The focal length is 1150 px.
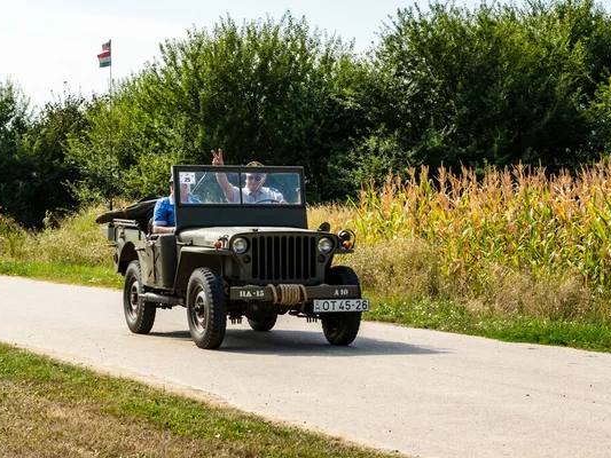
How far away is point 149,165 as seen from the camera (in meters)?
48.6

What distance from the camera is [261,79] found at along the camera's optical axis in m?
48.7

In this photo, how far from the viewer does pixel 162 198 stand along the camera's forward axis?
1422 cm

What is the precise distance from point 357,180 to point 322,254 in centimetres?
2984

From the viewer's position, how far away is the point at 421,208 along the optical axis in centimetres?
1947

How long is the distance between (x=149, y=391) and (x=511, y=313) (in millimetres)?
7550

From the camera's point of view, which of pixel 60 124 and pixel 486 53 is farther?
pixel 60 124

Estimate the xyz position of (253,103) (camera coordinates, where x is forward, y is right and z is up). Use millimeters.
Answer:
(48989, -2194, 5338)

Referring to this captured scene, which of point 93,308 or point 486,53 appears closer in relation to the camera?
point 93,308

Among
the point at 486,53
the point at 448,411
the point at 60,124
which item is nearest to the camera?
the point at 448,411

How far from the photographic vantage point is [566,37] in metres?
50.9

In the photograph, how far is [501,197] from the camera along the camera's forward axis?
17990 mm

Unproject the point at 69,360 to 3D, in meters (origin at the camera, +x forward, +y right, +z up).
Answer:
(11.36, -2.32, -1.29)

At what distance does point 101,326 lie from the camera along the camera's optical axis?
1473cm

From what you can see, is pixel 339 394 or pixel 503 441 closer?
pixel 503 441

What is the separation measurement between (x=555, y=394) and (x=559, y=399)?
0.72ft

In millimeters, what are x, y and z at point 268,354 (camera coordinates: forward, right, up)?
(12082, -385, -1317)

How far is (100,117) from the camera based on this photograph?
58309 millimetres

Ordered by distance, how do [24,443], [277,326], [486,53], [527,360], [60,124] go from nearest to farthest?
[24,443] < [527,360] < [277,326] < [486,53] < [60,124]

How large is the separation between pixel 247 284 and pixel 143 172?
122ft

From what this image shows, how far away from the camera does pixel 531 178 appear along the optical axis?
18.0 metres

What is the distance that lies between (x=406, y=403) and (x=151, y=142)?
41.8m

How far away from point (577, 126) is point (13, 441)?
3963cm
